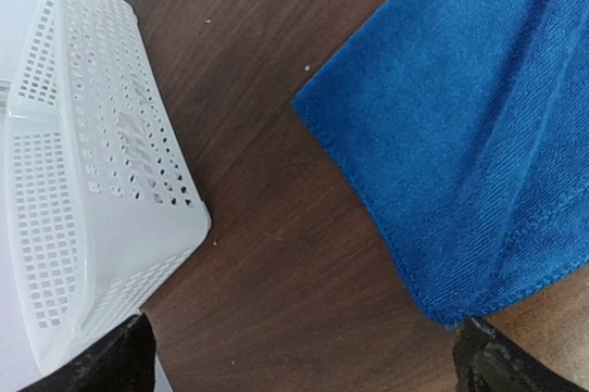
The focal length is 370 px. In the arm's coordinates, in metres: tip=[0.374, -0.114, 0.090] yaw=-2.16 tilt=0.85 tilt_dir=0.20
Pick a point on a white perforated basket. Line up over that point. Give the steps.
White perforated basket: pixel (107, 210)
Where the gripper would land: (405, 292)
Error right in the image ≈ -0.107 m
Error up in the image ≈ 0.033 m
Image right, in the arm's axes = (cos(yaw), sin(yaw)) = (cos(-2.16), sin(-2.16)) = (-0.556, -0.831)
Image up, in the arm's axes = (-sin(yaw), cos(yaw)) = (0.831, -0.556)
Move = error right * image right + error up * image up = -0.107 * (-0.556, -0.831) + 0.033 * (0.831, -0.556) = (0.087, 0.071) m
Goal = tip + move = (0.374, -0.114) + (0.087, 0.071) = (0.461, -0.043) m
Distance to move = sqrt(0.087^2 + 0.071^2) = 0.112 m
Already lined up (within 0.02 m)? 0.112 >= 0.02, so no
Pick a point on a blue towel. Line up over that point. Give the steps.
Blue towel: pixel (476, 112)
Where the gripper would land: (405, 292)
Error right in the image ≈ 0.032 m
Error up in the image ≈ 0.076 m
Image right, in the arm's axes = (cos(yaw), sin(yaw)) = (cos(-2.16), sin(-2.16)) = (-0.556, -0.831)
Image up, in the arm's axes = (-sin(yaw), cos(yaw)) = (0.831, -0.556)
Move = error right * image right + error up * image up = 0.032 * (-0.556, -0.831) + 0.076 * (0.831, -0.556) = (0.045, -0.069) m
Goal = tip + move = (0.374, -0.114) + (0.045, -0.069) = (0.419, -0.183) m
Distance to move = sqrt(0.045^2 + (-0.069)^2) = 0.082 m
Already lined up (within 0.02 m)? 0.082 >= 0.02, so no
